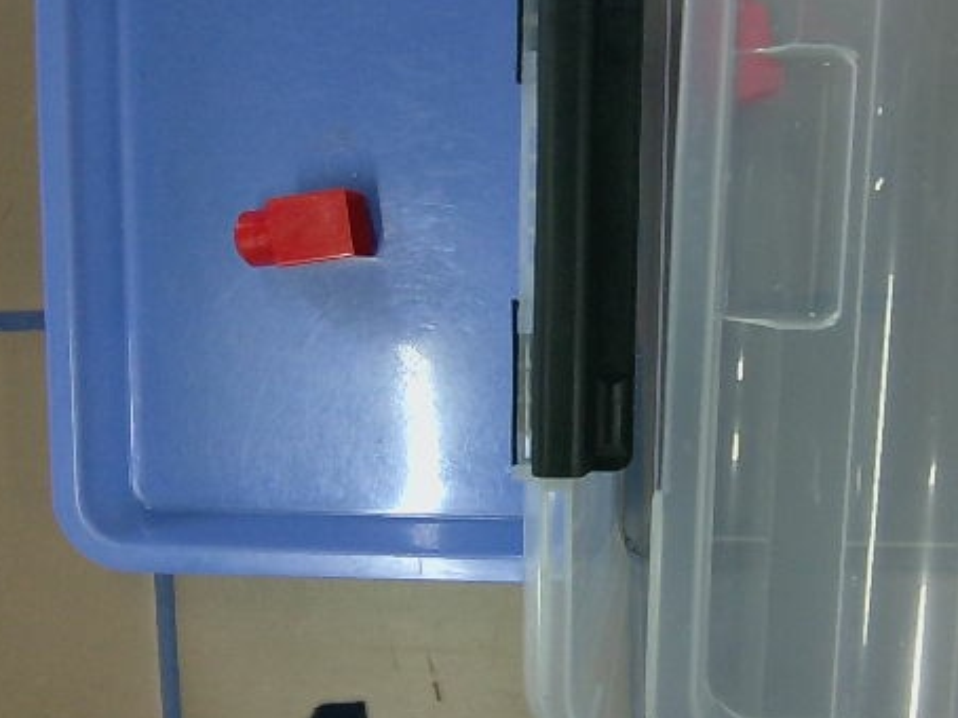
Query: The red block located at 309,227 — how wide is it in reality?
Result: 3.0 cm
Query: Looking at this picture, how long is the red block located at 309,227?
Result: 6.3 cm
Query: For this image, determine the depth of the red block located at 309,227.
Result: 45.1 cm
